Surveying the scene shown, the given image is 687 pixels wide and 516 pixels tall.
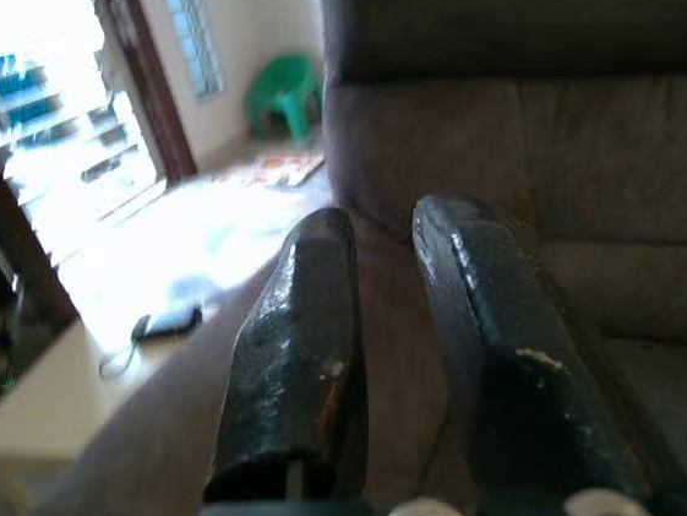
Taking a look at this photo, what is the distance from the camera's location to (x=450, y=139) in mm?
627

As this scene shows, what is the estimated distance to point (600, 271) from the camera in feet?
1.951

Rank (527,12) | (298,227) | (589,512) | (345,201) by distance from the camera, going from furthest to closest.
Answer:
(345,201) > (527,12) > (298,227) > (589,512)

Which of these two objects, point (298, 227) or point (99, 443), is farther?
point (99, 443)

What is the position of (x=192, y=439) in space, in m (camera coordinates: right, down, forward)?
(-0.124, 0.148, 0.405)

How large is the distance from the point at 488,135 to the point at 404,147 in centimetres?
10.8

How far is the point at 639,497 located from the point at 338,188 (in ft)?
2.322

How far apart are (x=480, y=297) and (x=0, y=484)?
3.488 ft

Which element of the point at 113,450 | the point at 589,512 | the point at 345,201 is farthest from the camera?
the point at 345,201

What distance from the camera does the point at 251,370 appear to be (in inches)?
2.40

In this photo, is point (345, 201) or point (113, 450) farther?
point (345, 201)

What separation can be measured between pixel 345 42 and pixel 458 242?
0.672m

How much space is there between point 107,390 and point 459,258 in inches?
34.94

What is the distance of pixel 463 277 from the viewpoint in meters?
0.067

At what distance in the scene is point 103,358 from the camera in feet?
2.912

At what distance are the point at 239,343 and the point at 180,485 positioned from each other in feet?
1.193

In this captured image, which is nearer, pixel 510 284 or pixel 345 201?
pixel 510 284

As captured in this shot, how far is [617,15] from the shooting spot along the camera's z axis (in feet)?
1.705

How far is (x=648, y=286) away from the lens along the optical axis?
1.898 ft

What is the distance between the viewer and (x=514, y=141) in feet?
1.971

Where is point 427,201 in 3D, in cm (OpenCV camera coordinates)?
(1.5, -1.1, 9.0)

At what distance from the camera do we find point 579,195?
1.920 ft

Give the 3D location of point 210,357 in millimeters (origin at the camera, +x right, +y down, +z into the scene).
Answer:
(-133, 97, 489)
